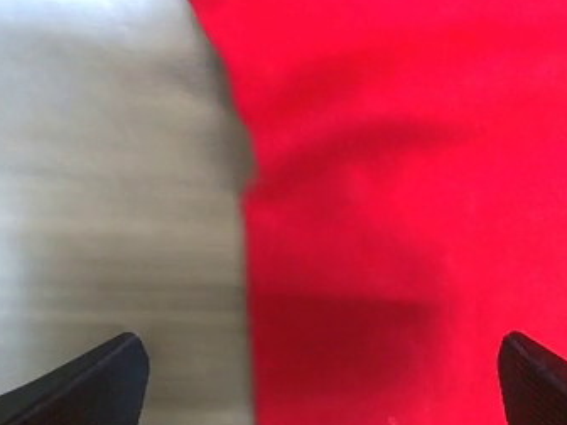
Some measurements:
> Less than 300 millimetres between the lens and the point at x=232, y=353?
Yes
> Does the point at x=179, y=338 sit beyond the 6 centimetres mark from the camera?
Yes
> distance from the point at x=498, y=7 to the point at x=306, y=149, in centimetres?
5.5 centimetres
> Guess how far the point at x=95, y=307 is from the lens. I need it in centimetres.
15.2 centimetres
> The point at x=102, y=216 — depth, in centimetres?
14.8 centimetres
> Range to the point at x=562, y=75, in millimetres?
157 millimetres
